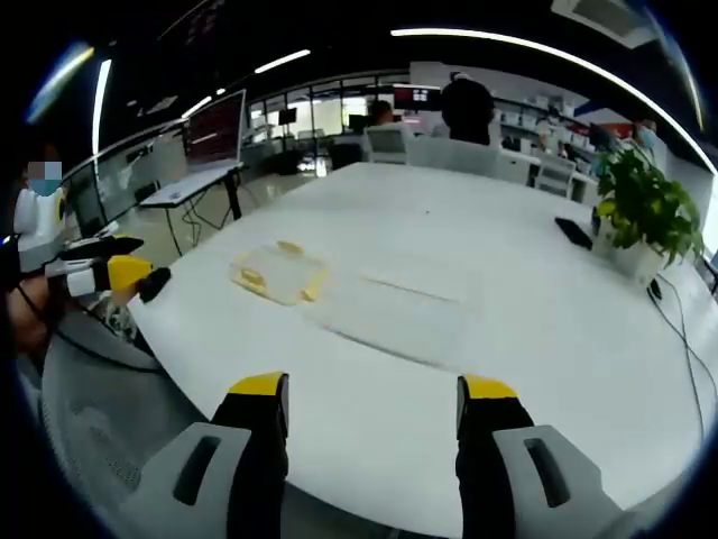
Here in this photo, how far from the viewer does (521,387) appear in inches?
7.79

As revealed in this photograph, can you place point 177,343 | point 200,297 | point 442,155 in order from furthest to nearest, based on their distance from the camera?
point 442,155 → point 200,297 → point 177,343

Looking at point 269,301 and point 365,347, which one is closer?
point 365,347

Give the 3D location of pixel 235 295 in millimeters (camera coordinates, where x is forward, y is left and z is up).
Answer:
(337, 215, -36)

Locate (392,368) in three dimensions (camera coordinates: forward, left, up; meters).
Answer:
(0.237, -0.024, -0.101)

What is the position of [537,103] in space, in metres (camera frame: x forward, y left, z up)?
(3.061, -3.551, 3.571)

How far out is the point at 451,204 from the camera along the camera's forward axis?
0.617 m

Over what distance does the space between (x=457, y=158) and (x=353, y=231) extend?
0.839 m

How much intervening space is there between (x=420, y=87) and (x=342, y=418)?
11.635 ft

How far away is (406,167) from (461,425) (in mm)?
1125

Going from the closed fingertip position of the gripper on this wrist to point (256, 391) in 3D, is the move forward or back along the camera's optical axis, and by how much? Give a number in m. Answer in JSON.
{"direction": "back", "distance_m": 0.046}

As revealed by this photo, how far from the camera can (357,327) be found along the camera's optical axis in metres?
0.285

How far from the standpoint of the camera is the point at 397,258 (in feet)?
1.323

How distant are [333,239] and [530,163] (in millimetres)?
2877

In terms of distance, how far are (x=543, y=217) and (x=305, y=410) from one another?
77.1 cm

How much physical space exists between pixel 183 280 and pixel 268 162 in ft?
15.862

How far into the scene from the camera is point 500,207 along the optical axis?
619mm

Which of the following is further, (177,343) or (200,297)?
(200,297)

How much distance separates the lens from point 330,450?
166mm

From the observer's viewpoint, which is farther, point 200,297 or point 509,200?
point 509,200

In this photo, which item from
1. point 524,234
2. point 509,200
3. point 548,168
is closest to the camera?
point 524,234

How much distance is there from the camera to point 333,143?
435.5 cm

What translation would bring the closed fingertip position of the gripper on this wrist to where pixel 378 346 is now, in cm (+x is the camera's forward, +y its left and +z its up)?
(13.4, 0.1, -2.7)

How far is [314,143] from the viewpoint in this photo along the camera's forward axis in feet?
14.458

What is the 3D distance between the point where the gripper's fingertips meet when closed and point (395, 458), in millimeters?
109

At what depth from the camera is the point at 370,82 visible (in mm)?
4157

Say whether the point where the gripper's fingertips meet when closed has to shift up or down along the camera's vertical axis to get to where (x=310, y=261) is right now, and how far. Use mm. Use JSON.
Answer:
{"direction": "up", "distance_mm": 77}
